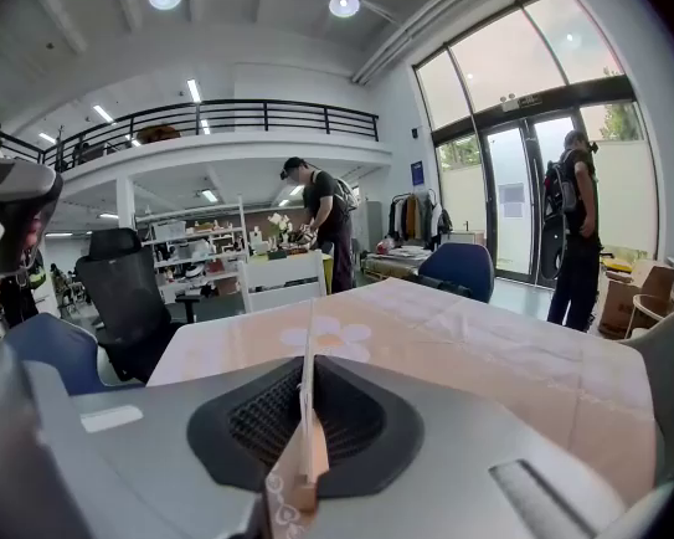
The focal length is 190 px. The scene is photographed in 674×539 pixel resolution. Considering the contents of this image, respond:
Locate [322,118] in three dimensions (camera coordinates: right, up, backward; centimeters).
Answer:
(-23.4, 317.9, -330.3)

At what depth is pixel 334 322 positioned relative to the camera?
0.414 meters

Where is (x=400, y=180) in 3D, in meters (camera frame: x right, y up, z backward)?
(1.419, 1.927, -3.838)

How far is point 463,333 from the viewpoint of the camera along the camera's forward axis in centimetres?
32.2

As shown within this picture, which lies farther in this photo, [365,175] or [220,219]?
[220,219]

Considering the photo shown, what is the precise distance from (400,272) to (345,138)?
2796 mm

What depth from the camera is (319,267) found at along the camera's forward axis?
0.832m

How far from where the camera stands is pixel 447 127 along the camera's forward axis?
2778mm

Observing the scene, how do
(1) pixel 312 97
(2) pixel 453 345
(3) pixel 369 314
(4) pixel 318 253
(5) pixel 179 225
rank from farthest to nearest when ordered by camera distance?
1. (1) pixel 312 97
2. (5) pixel 179 225
3. (4) pixel 318 253
4. (3) pixel 369 314
5. (2) pixel 453 345

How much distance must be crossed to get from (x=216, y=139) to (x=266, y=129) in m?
0.977

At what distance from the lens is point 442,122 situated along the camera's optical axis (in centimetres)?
288.4

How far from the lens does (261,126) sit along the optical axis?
2.808m

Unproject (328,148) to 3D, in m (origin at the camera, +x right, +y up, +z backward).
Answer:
(-0.122, 2.348, -3.260)

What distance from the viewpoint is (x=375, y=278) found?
11.125 ft

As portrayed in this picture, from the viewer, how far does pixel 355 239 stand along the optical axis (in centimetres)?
481.5

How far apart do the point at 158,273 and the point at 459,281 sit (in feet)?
13.522

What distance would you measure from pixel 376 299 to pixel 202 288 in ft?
11.659

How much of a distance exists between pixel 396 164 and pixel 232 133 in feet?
10.989

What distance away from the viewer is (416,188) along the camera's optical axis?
351.5 cm

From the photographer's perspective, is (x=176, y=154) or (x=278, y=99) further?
(x=278, y=99)

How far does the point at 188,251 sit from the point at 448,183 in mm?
4946

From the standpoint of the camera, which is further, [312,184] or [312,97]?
[312,97]

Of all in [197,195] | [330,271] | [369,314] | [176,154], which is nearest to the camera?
[369,314]
